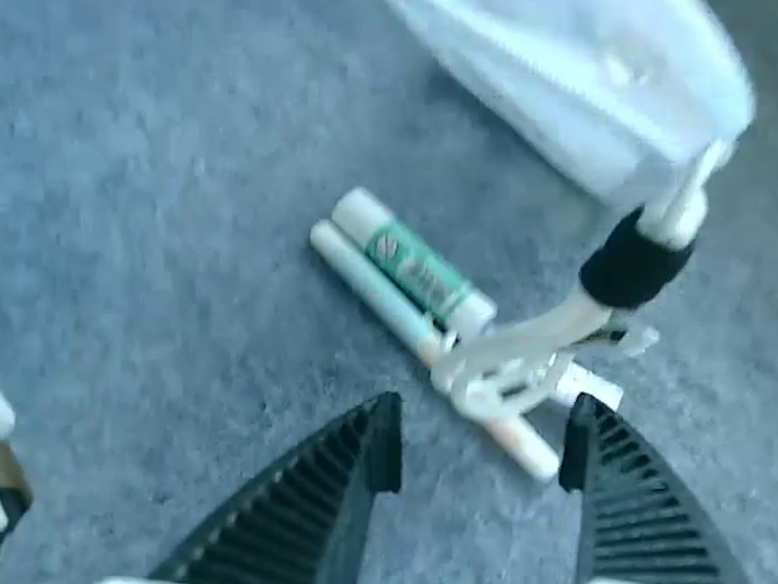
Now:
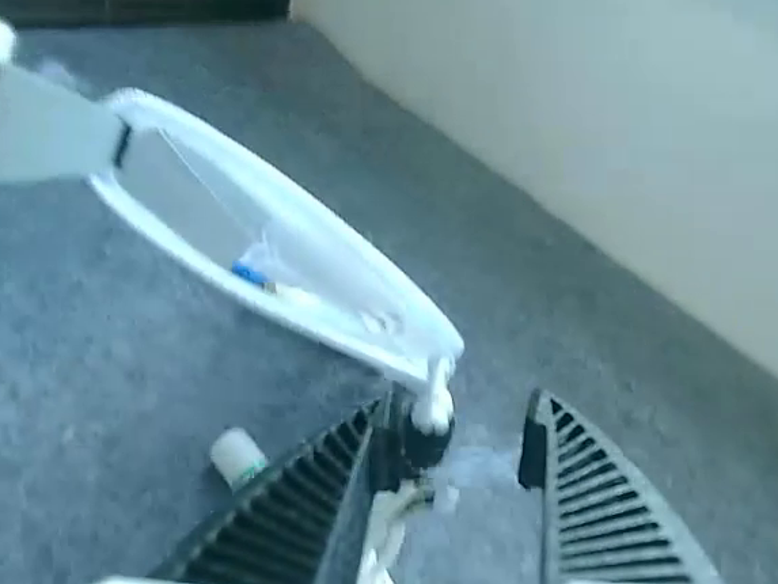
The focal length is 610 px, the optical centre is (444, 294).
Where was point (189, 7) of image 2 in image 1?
out of view
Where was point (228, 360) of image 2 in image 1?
[358, 105]
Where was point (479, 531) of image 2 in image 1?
hidden
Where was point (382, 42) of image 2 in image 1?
out of view
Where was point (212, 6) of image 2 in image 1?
out of view
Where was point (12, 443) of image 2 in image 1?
[145, 176]
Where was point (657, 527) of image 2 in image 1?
on the gripper
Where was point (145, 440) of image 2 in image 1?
[277, 184]
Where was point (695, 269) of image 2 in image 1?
out of view
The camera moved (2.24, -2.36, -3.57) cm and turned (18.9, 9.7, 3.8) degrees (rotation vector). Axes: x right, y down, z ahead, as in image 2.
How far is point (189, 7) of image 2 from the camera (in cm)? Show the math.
Same point in image 1: out of view, so can't triangulate
Depth ~ 63.3 cm
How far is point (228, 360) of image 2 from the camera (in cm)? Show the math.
Same point in image 1: (358, 105)
Lens distortion: small
With the camera's turn undone = (358, 105) rotated by (-18.9, -9.7, -3.8) degrees = (249, 319)
Disparity in y = 319 - 360 = -41 px
Pixels from centre = 319 - 294 = 25 px
Depth = (focal length * move down - pixels from centre * move ahead) / disparity = (610 * (-2.36) - 25 * (-3.57)) / (-41) = (-1439.6 - (-89.25)) / (-41) = -1350.35 / (-41) = 32.9 cm
